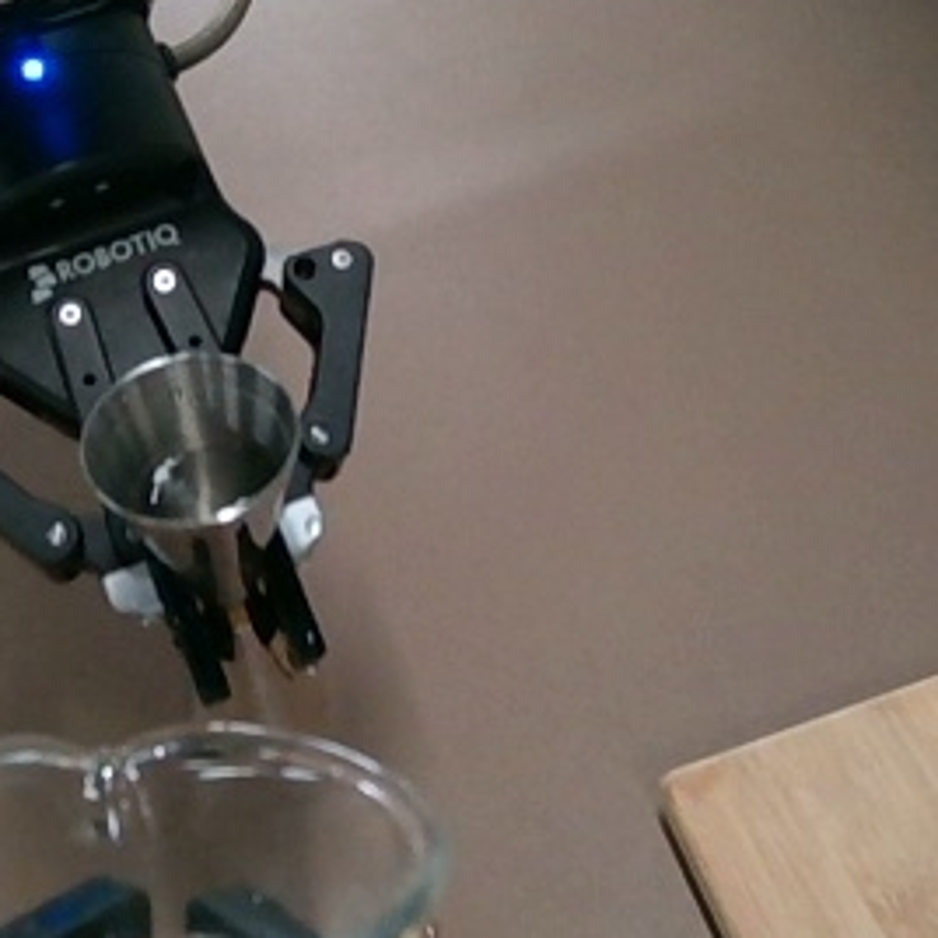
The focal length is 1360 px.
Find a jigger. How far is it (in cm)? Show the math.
Location: (190, 442)
Endpoints: (150, 548), (228, 357)
Span in the image = √((228 - 150)² + (548 - 357)²) = 206 px
True span ≈ 4.3 cm
Depth = focal length · true span / span in the image = 1360 · 4.3 / 206 = 28.4 cm
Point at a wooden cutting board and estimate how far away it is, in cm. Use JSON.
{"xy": [845, 838], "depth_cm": 36.1}
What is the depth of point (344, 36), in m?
0.69
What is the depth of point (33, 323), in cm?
31.2
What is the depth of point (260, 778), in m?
0.14
